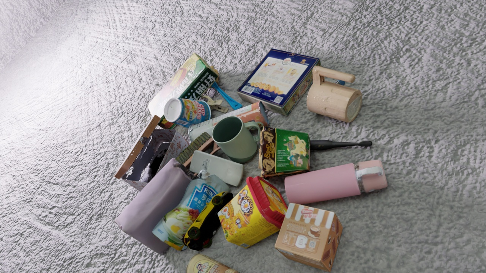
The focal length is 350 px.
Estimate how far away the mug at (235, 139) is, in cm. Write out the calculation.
Edge pixels: (211, 133), (259, 133)
Actual size: about 12.0 cm
Apparent size = 259 - 211 = 48 px
Depth = focal length * actual size / apparent size = 350 * 12.0 / 48 = 87.5 cm
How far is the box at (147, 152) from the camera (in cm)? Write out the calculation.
Edge pixels: (174, 129), (129, 184)
Actual size: about 19.6 cm
Apparent size = sqrt((174 - 129)^2 + (184 - 129)^2) = 71 px
Depth = focal length * actual size / apparent size = 350 * 19.6 / 71 = 96.6 cm
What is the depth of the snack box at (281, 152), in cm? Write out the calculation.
Edge pixels: (266, 126), (266, 179)
Actual size: about 11.8 cm
Apparent size = 179 - 126 = 53 px
Depth = focal length * actual size / apparent size = 350 * 11.8 / 53 = 77.9 cm
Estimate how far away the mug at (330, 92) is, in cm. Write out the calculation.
Edge pixels: (309, 89), (362, 102)
Actual size: about 12.8 cm
Apparent size = sqrt((362 - 309)^2 + (102 - 89)^2) = 55 px
Depth = focal length * actual size / apparent size = 350 * 12.8 / 55 = 81.5 cm
